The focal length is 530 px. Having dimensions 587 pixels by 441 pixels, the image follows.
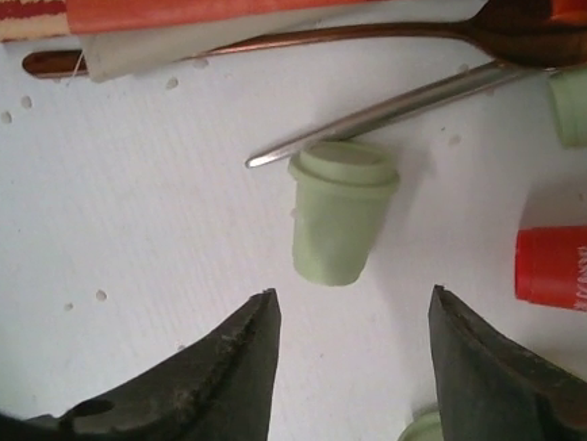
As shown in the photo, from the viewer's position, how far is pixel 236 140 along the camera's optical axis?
0.637ft

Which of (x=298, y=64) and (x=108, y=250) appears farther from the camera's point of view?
(x=108, y=250)

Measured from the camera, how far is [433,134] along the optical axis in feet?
0.597

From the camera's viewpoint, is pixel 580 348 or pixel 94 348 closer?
pixel 580 348

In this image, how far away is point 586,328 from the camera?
18.6 centimetres

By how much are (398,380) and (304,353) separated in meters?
0.038

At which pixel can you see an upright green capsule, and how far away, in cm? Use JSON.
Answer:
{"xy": [340, 210], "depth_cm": 16.4}

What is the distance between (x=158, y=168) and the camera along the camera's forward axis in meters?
0.201

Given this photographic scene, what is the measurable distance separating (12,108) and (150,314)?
9.4cm

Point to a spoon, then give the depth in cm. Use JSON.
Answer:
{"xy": [432, 30], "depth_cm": 17.0}

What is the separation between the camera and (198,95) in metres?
0.193

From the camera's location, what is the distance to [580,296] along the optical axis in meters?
0.158

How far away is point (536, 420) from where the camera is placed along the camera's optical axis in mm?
67

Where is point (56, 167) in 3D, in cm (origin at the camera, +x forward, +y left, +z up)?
(20.8, 9.1, 2.0)

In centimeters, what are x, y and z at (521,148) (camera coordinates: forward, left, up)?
(17.8, -7.9, 2.5)

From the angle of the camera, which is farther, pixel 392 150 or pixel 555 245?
pixel 392 150

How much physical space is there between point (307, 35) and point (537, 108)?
3.19 inches

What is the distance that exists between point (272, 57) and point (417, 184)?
0.067m

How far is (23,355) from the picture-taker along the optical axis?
22.8cm
